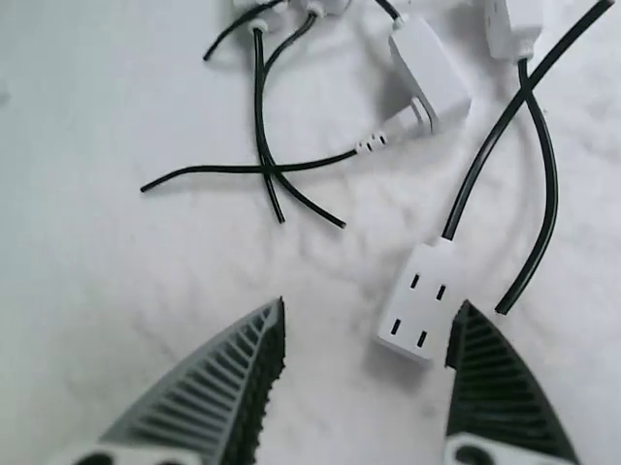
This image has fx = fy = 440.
How much distance separates the camera from the outlet socket at x=416, y=313? Answer in metres. Answer in JSON.
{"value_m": 0.197}
What's the as-the-crow-flies distance from the outlet socket at x=416, y=313 to point x=340, y=115? Answer in metres. Answer in JSON.
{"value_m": 0.114}
Is the separation between point x=340, y=115 and the camera under 0.2 metres? Answer in JSON.
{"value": false}
